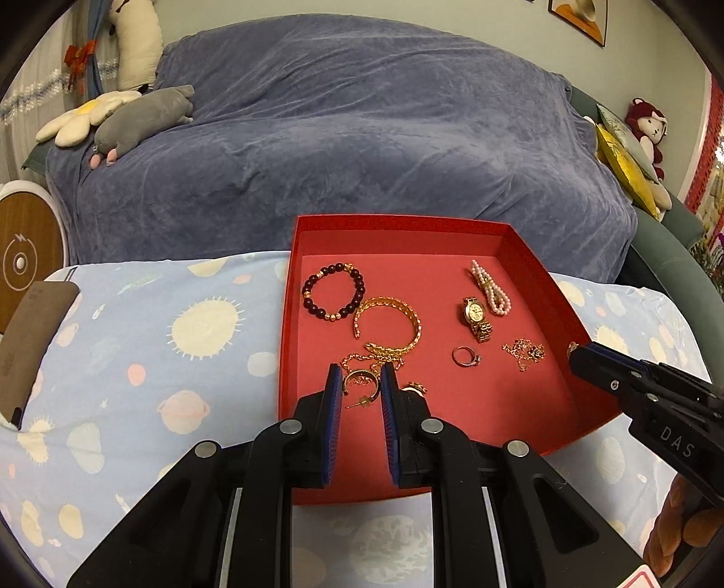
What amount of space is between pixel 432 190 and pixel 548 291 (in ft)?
1.598

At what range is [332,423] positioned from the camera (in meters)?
0.084

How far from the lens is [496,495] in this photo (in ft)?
0.193

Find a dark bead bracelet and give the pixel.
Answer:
[334,291]

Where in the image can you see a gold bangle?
(389, 326)

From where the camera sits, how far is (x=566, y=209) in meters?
0.669

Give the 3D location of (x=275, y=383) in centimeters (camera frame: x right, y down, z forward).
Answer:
(-6.4, 5.7, 19.1)

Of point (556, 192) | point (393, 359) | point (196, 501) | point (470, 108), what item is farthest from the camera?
point (470, 108)

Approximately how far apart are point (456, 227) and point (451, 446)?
0.262 m

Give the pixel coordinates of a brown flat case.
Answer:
(31,334)

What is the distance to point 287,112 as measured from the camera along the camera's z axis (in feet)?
2.517

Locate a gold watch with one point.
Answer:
(476, 317)

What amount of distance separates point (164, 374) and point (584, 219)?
3.531ft

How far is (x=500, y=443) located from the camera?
0.562 feet

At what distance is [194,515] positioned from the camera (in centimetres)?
4.1

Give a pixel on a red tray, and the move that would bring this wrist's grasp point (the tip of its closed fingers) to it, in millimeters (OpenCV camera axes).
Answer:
[517,243], offset (173, -103, 145)

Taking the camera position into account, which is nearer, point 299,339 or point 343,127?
point 299,339

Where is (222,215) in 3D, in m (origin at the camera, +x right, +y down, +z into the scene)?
(-0.369, -0.231, 0.643)

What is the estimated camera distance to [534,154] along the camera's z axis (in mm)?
752

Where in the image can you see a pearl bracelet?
(490, 288)

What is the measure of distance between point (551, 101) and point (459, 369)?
1.471m

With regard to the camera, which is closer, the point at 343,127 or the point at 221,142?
the point at 221,142

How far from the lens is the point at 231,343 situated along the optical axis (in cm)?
20.8
